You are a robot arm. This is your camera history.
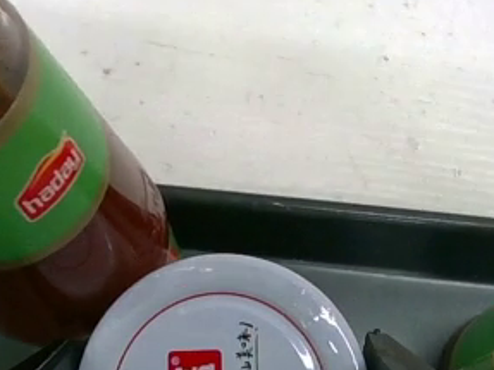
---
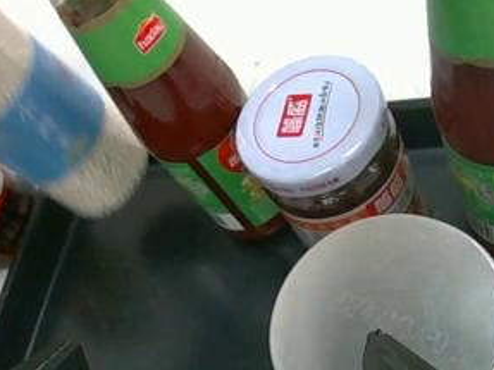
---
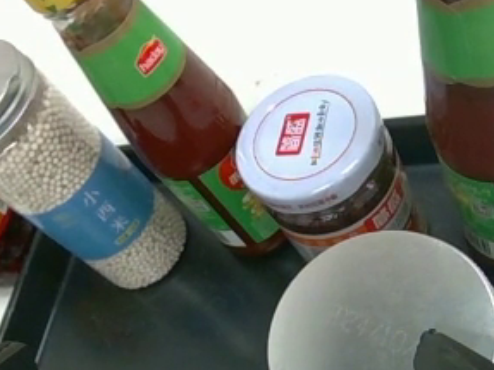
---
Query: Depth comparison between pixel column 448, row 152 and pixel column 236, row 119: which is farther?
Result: Pixel column 236, row 119.
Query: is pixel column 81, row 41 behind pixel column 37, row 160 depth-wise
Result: nope
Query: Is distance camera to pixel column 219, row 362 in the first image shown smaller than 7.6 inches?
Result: yep
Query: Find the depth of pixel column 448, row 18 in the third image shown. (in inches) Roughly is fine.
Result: Around 8 inches.
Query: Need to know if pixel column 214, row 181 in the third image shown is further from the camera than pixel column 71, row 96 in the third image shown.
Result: nope
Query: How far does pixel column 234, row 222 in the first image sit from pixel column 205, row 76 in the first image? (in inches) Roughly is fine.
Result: They're about 3 inches apart.
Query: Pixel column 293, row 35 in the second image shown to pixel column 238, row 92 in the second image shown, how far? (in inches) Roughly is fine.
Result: Around 6 inches, point to point.
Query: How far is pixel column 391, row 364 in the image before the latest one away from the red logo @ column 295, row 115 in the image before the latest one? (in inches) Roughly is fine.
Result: The distance is about 6 inches.
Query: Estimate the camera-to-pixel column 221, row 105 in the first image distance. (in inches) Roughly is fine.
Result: I'd say 11 inches.
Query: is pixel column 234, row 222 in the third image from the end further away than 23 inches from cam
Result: nope
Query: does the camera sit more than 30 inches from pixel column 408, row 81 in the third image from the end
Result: nope
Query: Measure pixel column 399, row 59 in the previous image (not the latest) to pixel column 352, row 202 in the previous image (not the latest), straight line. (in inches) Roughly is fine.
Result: ~6 inches
